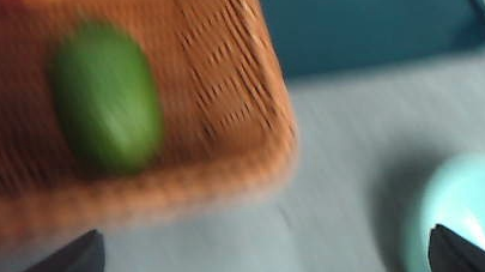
Would a rule saying the gripper must be to the left of the avocado at (105, 96), in the camera's view, be satisfied?
No.
Scanning the image from left to right, would you reach the avocado at (105, 96) after or before the gripper?
Before.
